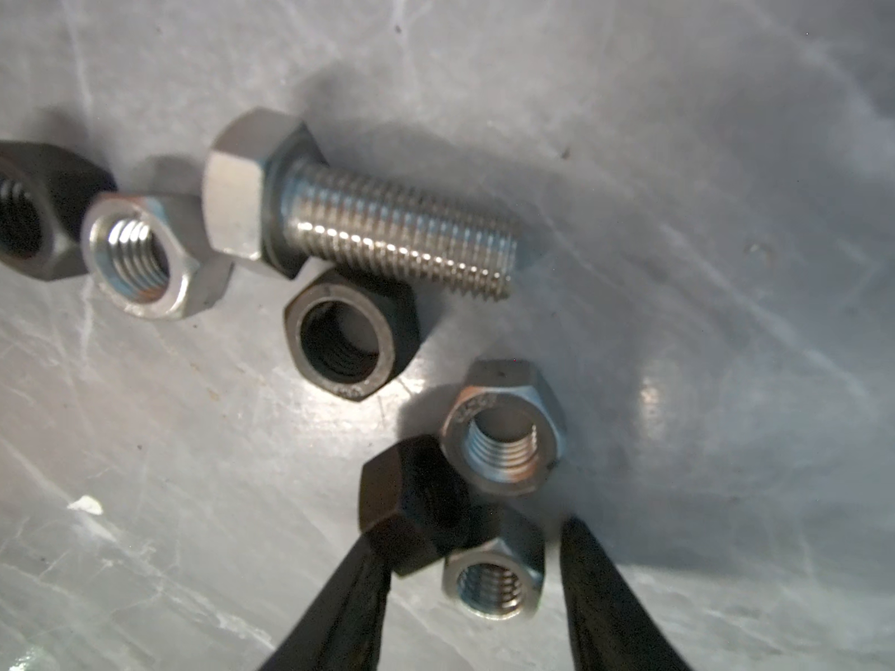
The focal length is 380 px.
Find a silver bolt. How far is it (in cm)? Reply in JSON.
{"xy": [392, 232], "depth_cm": 6.2}
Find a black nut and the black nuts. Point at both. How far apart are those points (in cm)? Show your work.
Black nut: pixel (409, 505), depth ≈ 7.6 cm
Black nuts: pixel (397, 325), depth ≈ 7.0 cm
Gap in the image plane ≈ 3.4 cm
Depth gap = 7.6 - 7.0 = 0.6 cm
Distance = √(gap in the image plane² + depth gap²) = √(3.4² + 0.6²) = 3.5 cm
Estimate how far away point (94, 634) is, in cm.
14.4
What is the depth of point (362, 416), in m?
0.094
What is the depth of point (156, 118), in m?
0.079
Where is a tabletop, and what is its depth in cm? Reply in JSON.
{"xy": [764, 261], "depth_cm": 7.0}
